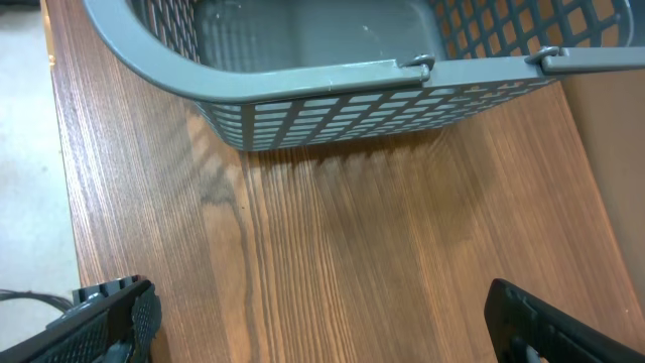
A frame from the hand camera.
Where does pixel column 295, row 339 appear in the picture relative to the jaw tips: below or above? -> below
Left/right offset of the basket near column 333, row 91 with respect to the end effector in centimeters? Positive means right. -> +0.6
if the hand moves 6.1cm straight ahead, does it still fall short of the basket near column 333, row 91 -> yep
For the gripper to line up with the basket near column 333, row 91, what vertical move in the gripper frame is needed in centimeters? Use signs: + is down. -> -3.9
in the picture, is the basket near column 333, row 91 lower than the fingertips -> nope
